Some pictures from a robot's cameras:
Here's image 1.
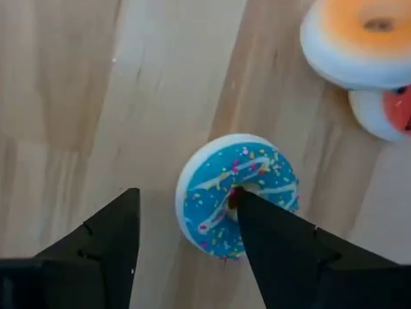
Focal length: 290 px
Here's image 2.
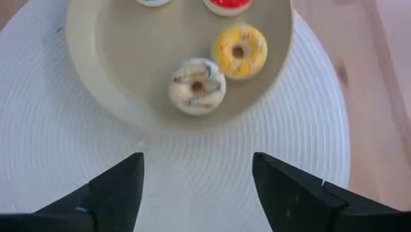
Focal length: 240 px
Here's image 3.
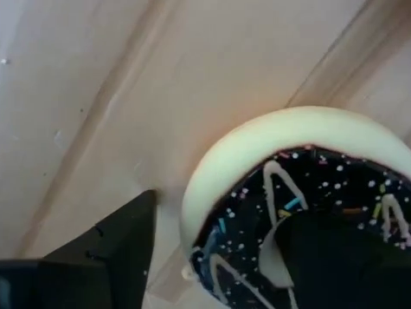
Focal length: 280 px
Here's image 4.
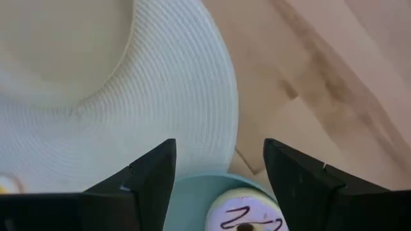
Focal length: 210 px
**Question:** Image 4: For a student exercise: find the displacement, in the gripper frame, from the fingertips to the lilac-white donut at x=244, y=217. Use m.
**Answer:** Right: 0.028m, then down: 0.107m, then forward: 0.058m.

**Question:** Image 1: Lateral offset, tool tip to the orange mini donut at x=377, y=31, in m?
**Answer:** Right: 0.063m.

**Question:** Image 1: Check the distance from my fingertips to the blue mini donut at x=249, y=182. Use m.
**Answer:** Around 0.022m.

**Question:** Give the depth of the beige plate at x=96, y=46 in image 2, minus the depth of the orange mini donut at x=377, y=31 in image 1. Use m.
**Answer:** 0.122m.

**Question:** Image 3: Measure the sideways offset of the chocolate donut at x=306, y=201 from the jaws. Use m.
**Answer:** Right: 0.024m.

